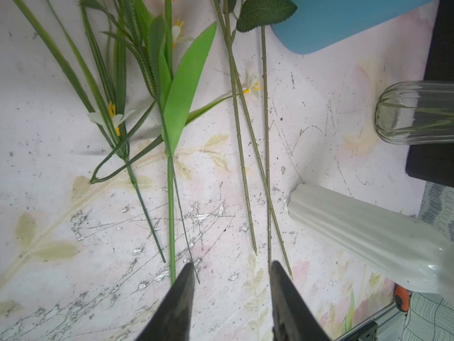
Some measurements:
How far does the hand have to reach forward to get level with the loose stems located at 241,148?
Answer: 150 millimetres
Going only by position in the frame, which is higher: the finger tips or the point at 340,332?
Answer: The finger tips
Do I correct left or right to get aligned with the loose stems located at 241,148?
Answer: Right
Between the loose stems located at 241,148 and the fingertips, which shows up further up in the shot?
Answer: The loose stems located at 241,148
